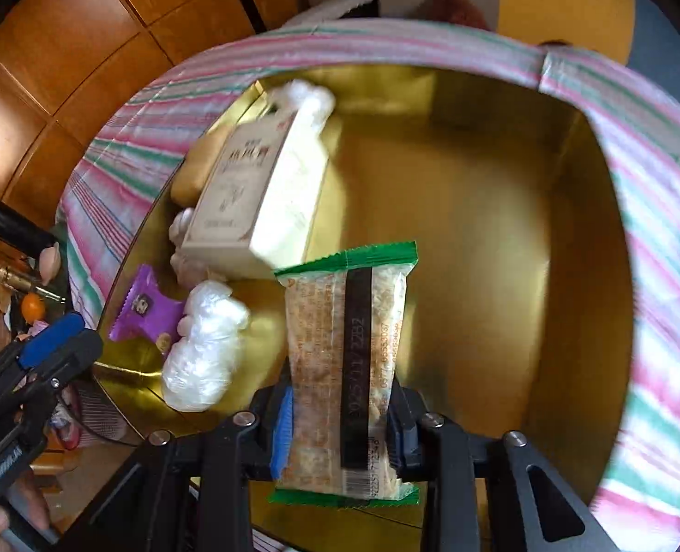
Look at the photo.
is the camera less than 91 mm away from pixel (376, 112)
no
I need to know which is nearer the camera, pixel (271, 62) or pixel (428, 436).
pixel (428, 436)
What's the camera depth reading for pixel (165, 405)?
155 mm
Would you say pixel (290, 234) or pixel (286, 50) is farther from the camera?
pixel (286, 50)
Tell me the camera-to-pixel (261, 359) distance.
157 mm
